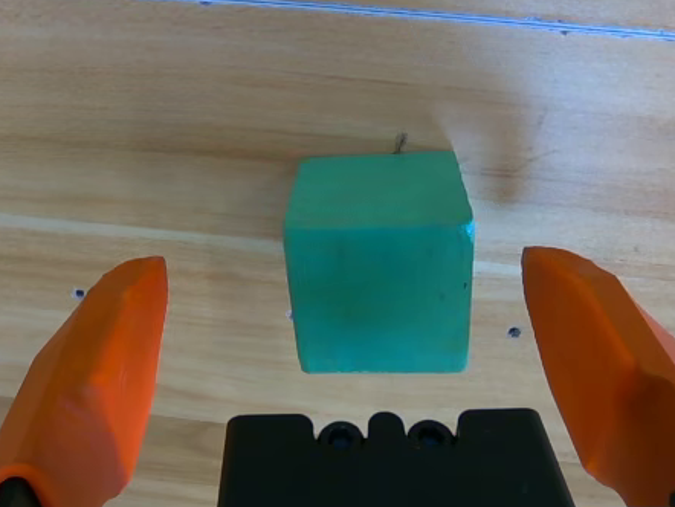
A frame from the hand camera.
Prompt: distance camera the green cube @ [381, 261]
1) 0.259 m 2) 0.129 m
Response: 2)

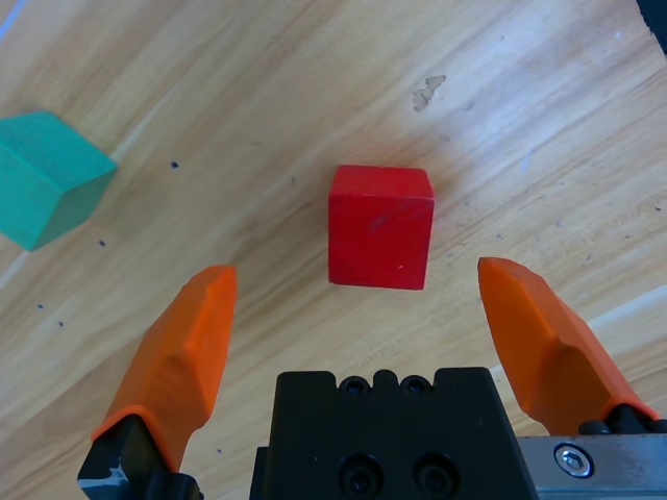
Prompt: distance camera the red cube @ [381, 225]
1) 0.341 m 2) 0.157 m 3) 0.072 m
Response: 2)

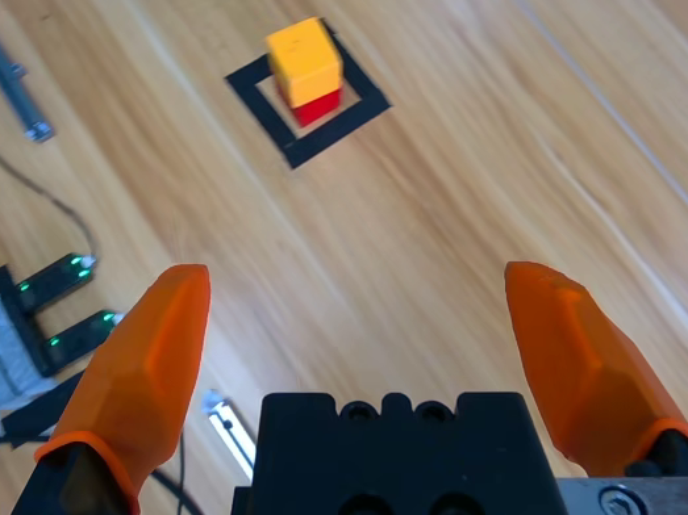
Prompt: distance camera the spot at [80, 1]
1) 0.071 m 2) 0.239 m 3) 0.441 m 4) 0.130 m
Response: 3)

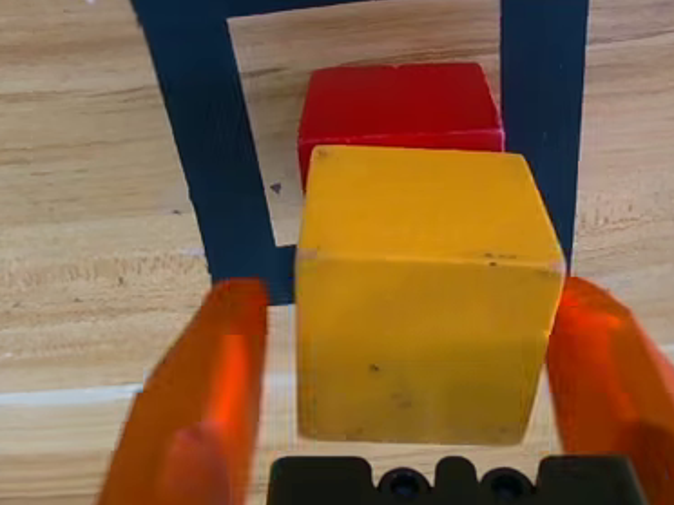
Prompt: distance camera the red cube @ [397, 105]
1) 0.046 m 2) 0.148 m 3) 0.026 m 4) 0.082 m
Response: 2)

